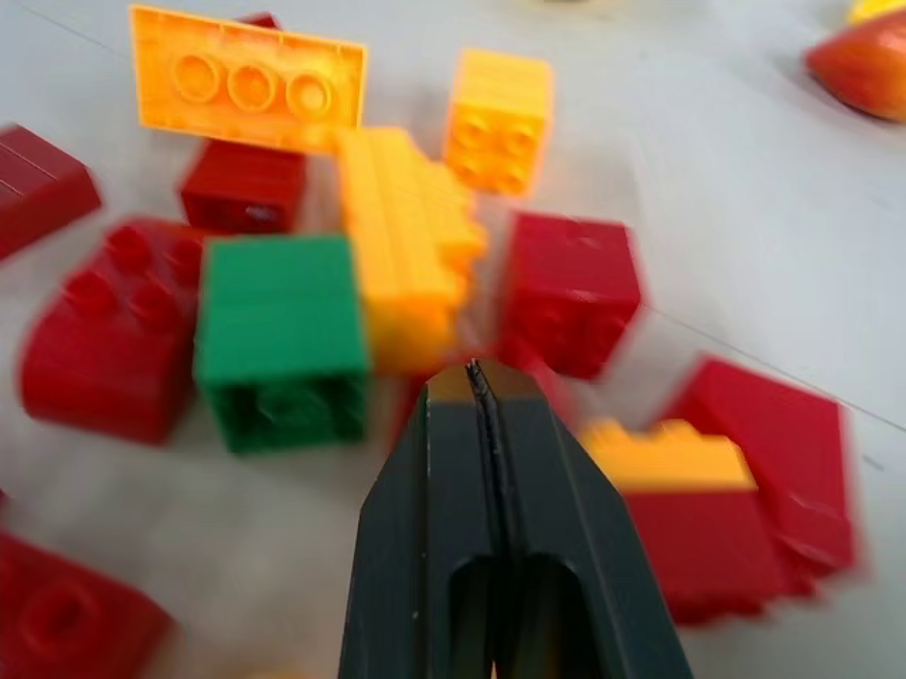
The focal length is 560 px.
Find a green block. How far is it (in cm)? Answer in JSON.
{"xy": [281, 352], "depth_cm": 9.7}
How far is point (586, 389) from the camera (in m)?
0.135
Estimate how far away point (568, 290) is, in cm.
11.6
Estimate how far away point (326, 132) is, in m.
0.148
